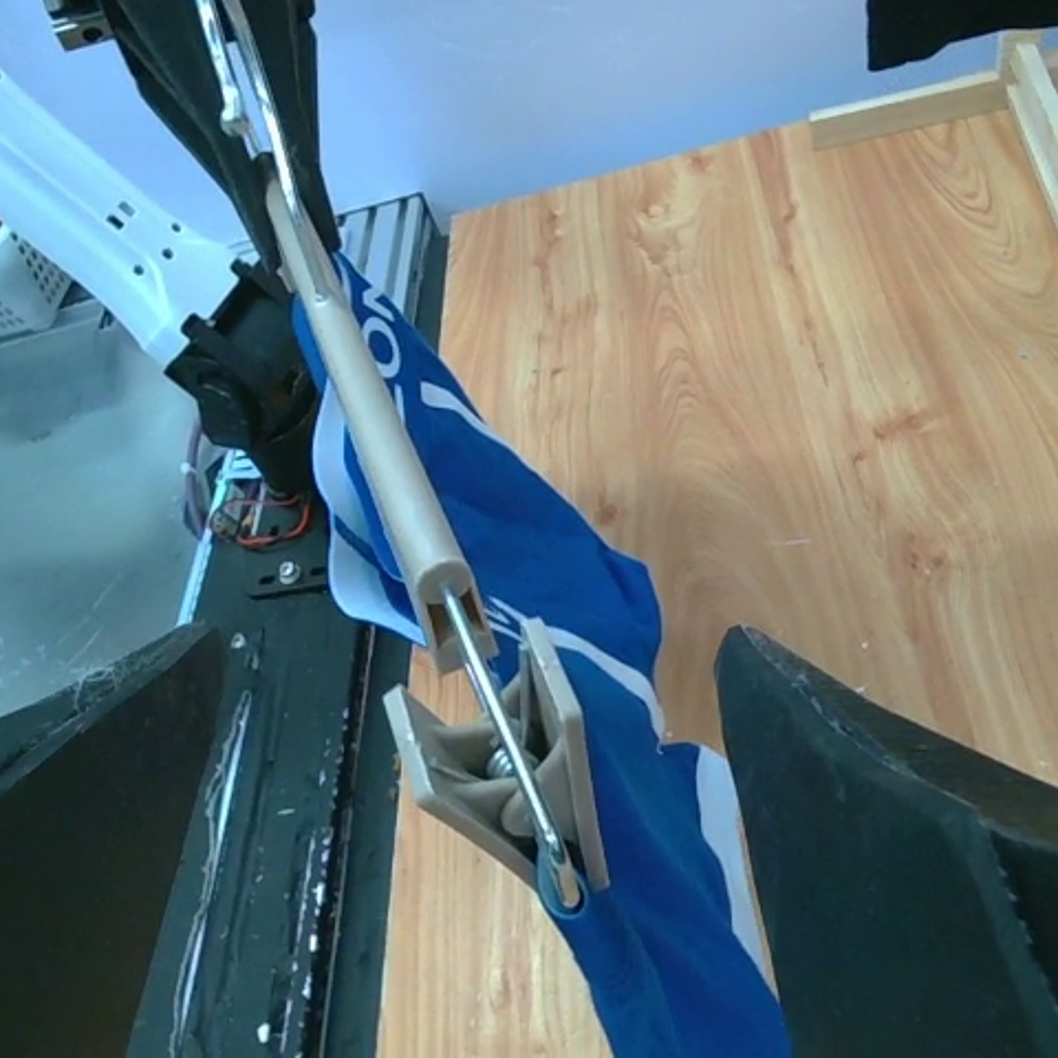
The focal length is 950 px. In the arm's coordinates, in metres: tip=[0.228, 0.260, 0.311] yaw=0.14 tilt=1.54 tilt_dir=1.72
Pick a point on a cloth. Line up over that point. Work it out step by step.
Cloth: at (596, 605)
Where the gripper would land: (469, 648)
Error right in the picture ≈ -0.003 m
Error up in the picture ≈ 0.092 m
Picture right, in the arm's axes = (cos(yaw), sin(yaw)) = (cos(0.14), sin(0.14)) = (0.990, 0.140)
Picture up, in the arm's axes = (-sin(yaw), cos(yaw)) = (-0.140, 0.990)
Move = error right × picture right + error up × picture up = -0.003 × (0.990, 0.140) + 0.092 × (-0.140, 0.990) = (-0.016, 0.091) m
Goal = tip + move = (0.228, 0.260) + (-0.016, 0.091) = (0.212, 0.351) m
Length of the move = √((-0.016)² + 0.091²) = 0.092 m
Lined up already (within 0.02 m)? 0.092 ≥ 0.02, so no
